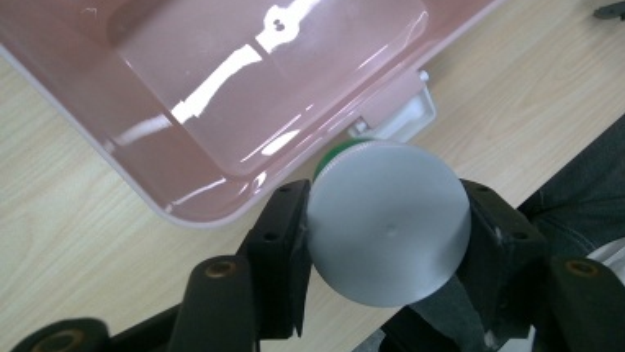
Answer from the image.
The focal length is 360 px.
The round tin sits 0.085 m from the camera.
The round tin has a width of 0.039 m.
